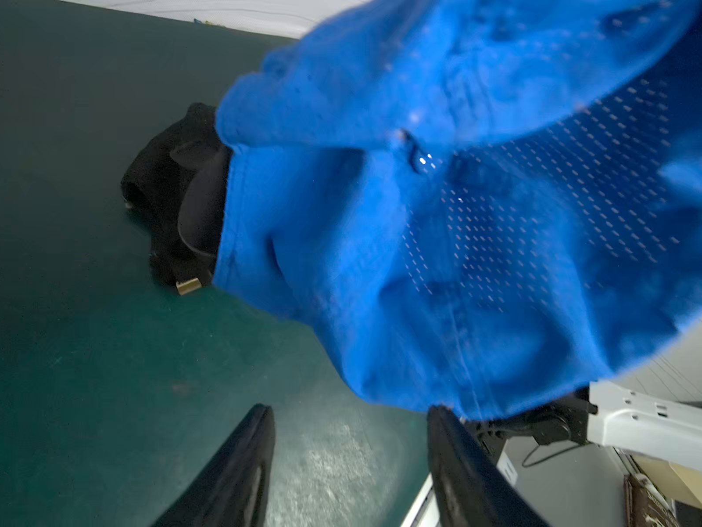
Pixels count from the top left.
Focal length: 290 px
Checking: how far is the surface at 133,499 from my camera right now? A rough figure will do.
24 centimetres
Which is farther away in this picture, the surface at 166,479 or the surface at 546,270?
The surface at 166,479
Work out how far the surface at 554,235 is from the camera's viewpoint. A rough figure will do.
11 centimetres
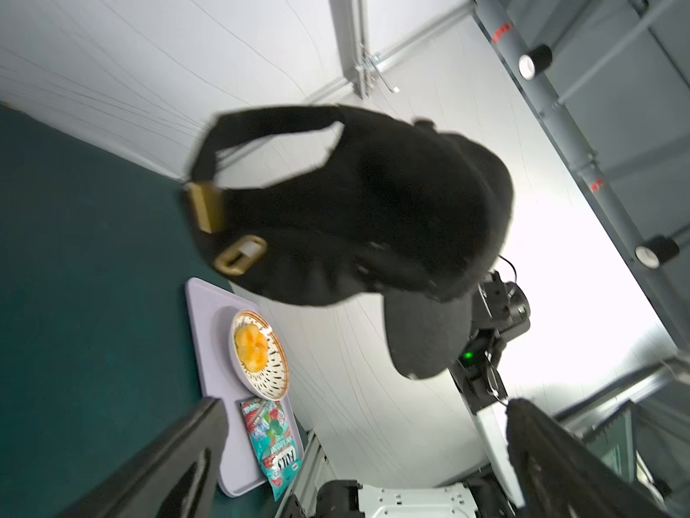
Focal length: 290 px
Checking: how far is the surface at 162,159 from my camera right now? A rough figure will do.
72 centimetres
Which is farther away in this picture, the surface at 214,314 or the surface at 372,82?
The surface at 372,82
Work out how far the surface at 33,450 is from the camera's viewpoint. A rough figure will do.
29 centimetres
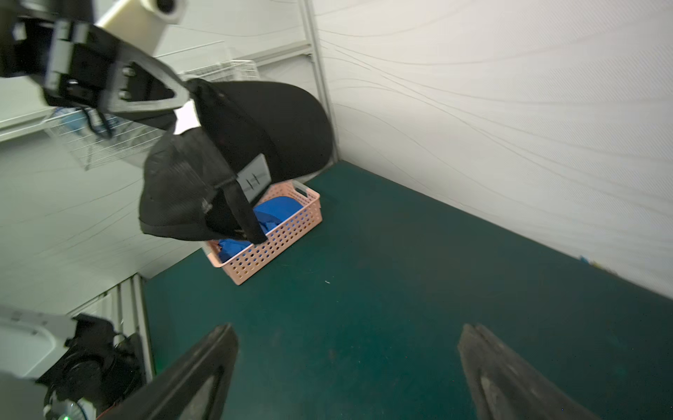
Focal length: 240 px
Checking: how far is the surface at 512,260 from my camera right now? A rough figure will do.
52 centimetres
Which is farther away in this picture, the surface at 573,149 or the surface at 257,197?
The surface at 573,149
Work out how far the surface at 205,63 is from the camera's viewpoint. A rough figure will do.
59 centimetres
